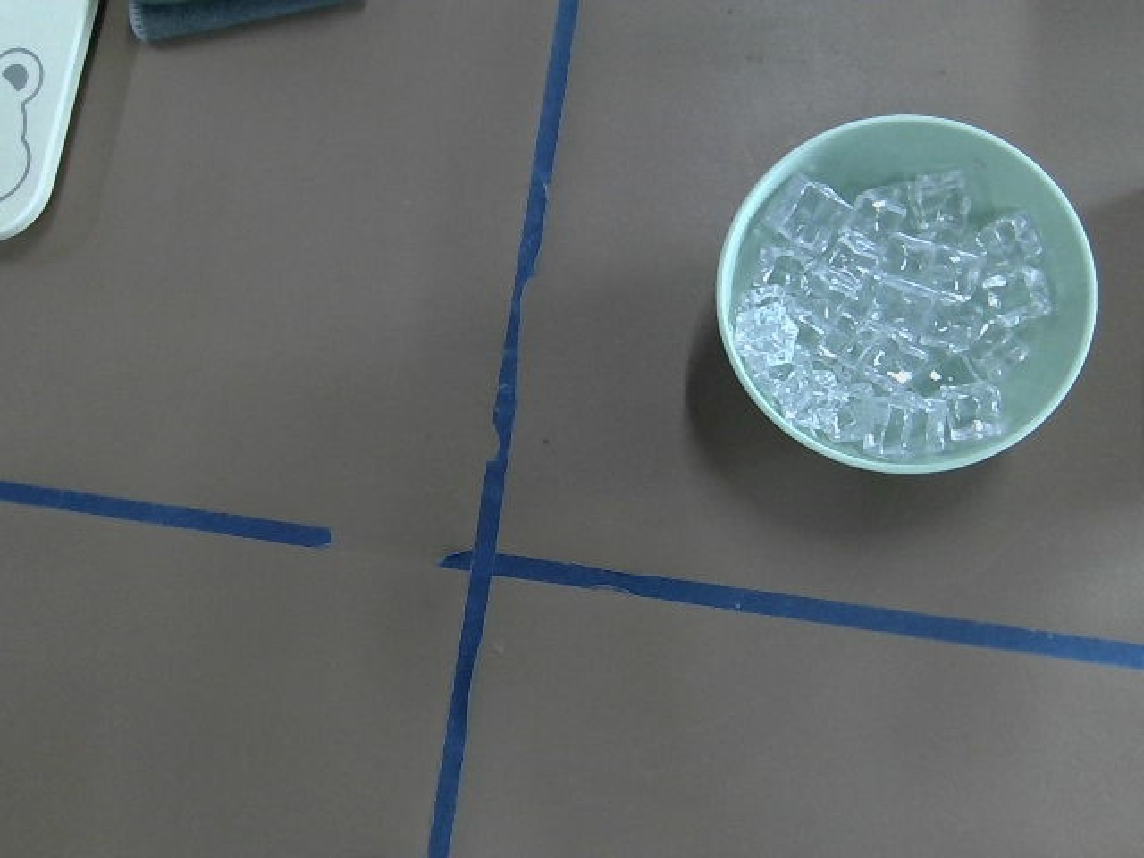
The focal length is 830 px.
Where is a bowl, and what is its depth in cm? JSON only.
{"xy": [855, 156], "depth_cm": 33.0}
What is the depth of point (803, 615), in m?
0.354
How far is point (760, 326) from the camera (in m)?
0.326
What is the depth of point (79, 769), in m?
0.383
